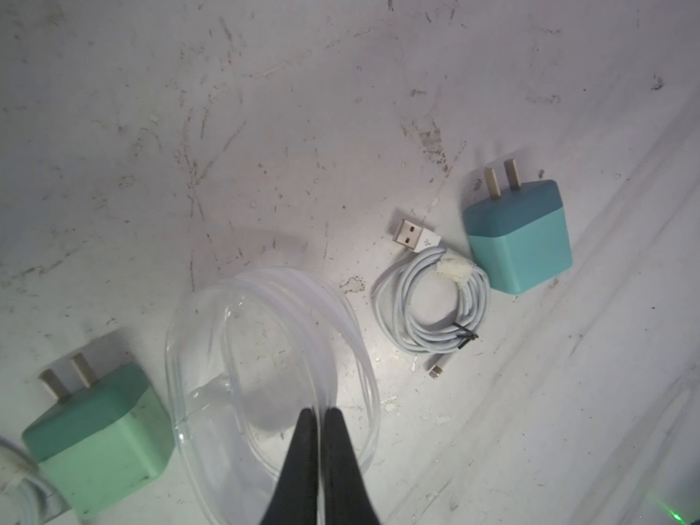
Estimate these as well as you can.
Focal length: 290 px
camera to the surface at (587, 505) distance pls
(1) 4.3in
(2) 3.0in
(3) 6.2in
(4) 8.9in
(4)
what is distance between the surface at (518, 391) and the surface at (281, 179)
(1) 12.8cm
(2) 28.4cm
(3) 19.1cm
(3)
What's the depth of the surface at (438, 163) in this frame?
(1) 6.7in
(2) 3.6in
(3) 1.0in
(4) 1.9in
(1)
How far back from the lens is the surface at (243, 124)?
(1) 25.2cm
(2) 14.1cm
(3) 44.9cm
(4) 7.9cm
(2)
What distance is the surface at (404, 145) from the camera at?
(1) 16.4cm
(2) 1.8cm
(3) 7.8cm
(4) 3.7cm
(1)
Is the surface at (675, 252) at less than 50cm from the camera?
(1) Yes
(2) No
(1)
